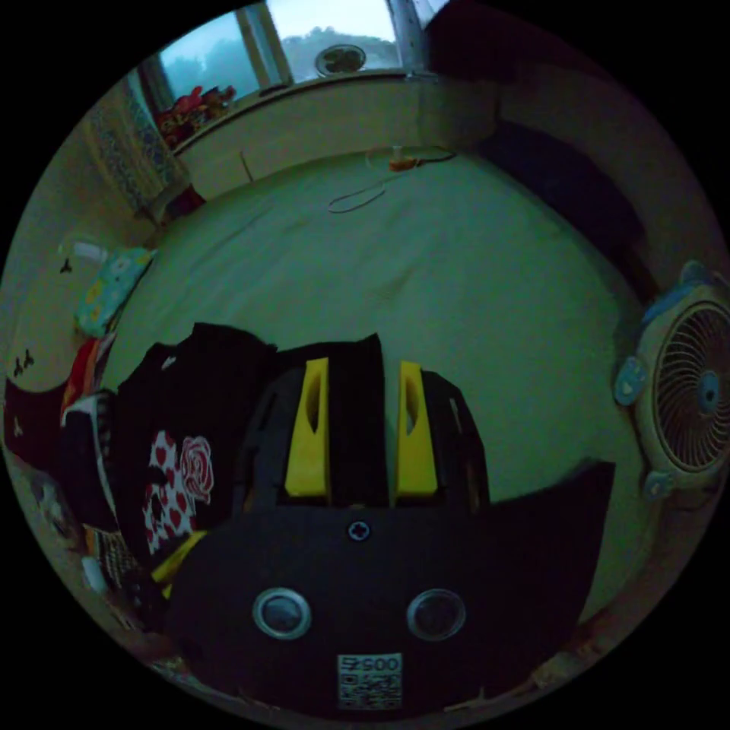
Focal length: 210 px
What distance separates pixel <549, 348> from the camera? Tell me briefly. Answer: About 274 millimeters.
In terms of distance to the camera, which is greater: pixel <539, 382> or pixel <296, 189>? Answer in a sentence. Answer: Pixel <296, 189> is the farther one.
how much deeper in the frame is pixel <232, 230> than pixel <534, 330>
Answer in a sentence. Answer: The gap is 362 millimeters.
